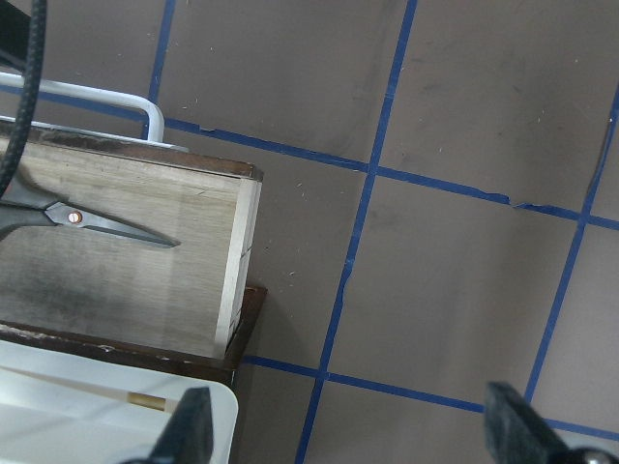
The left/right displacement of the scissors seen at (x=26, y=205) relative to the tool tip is 22.5 cm to the left.
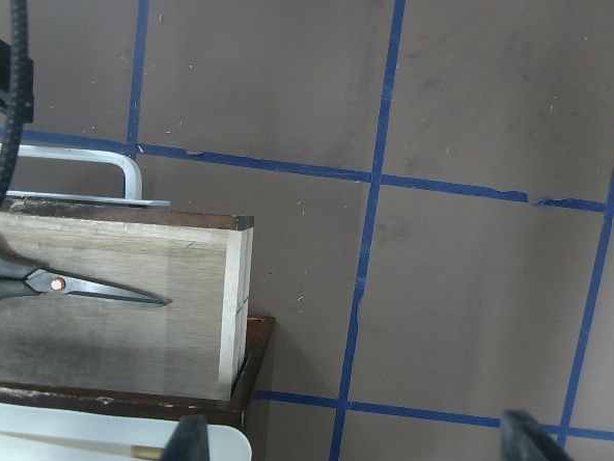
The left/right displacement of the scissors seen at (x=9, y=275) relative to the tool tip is 23.7 cm to the left.
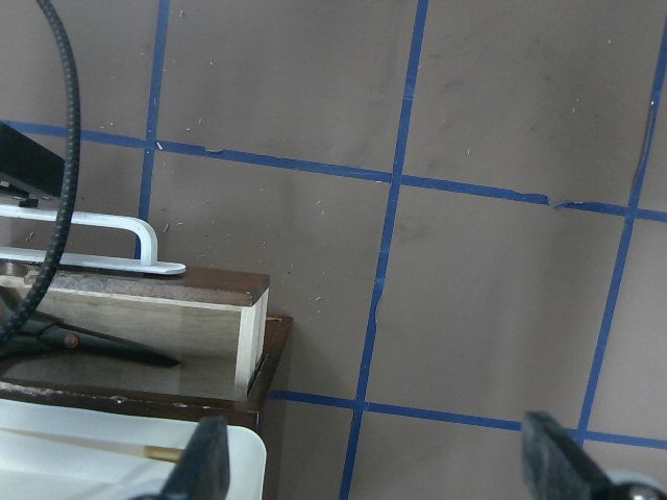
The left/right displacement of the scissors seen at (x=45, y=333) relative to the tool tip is 23.1 cm to the left.
